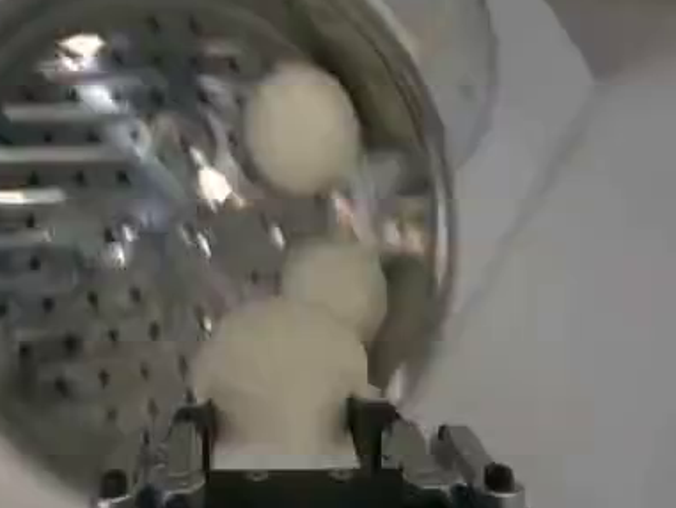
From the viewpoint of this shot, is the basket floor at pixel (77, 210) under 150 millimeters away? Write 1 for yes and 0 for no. 0
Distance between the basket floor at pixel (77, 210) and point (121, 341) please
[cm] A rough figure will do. 8
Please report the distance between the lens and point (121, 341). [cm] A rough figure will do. 33
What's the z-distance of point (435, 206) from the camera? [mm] 371
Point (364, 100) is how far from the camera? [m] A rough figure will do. 0.38
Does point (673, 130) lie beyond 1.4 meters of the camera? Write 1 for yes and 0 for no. 0
